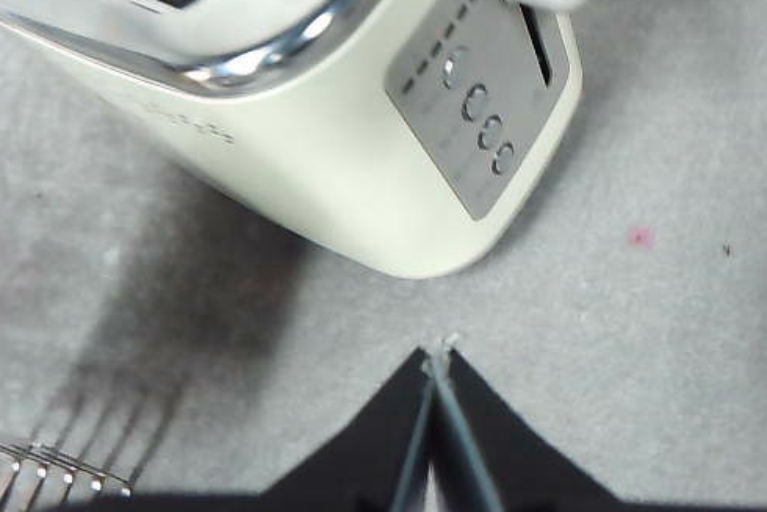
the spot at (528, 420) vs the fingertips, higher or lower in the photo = lower
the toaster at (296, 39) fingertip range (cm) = 10.3
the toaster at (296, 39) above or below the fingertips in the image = above
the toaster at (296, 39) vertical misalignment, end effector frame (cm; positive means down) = -5.0
